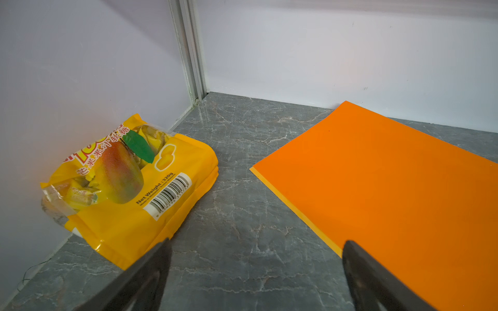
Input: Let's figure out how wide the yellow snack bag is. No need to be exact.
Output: 146 mm
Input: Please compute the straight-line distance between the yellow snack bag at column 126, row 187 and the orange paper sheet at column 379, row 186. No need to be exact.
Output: 317 mm
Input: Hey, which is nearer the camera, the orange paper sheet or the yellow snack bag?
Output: the yellow snack bag
